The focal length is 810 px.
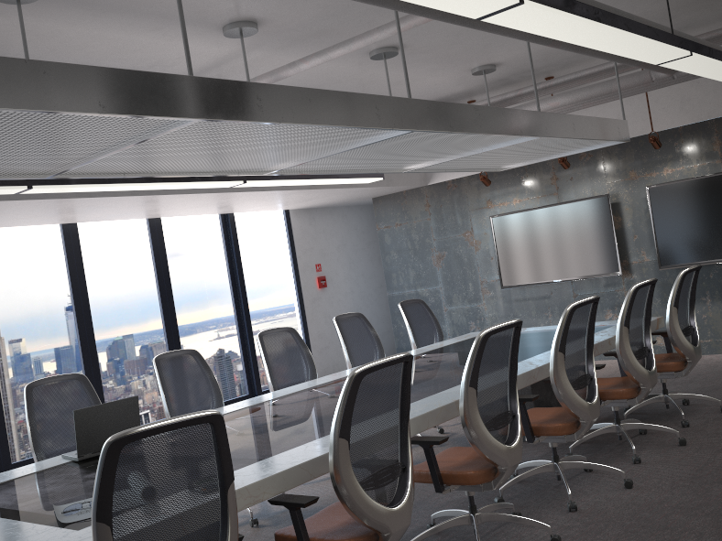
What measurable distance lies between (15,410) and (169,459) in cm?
658

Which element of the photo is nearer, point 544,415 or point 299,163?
point 544,415

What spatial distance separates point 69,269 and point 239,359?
2.66 meters

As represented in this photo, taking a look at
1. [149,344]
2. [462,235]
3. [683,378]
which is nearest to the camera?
[683,378]

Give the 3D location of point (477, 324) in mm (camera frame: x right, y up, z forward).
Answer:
(1560, -722, 10857)

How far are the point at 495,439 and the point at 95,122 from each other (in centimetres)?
236

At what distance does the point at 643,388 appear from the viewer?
5490 mm

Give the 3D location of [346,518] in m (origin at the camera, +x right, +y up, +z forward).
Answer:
(-0.06, -1.09, 3.59)

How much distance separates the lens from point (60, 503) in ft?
11.3

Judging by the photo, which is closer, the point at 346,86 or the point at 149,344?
the point at 346,86

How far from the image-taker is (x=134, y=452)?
2.55 metres

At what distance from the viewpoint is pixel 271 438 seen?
4.17 metres

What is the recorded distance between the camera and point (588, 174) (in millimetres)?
9648

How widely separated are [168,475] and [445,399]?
83.2 inches

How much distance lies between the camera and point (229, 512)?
2741 mm

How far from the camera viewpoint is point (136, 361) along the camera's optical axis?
379 inches

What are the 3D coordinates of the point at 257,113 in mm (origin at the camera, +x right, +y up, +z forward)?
(-488, 742, 3842)

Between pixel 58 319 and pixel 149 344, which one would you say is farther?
pixel 149 344

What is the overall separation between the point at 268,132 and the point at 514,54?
14.1ft

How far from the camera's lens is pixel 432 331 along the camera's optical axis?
7.98 metres

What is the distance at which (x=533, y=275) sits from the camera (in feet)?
33.2

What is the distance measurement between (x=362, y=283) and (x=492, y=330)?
8.86m

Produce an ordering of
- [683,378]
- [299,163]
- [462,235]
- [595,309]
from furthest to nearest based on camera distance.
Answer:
[462,235] > [683,378] > [299,163] > [595,309]
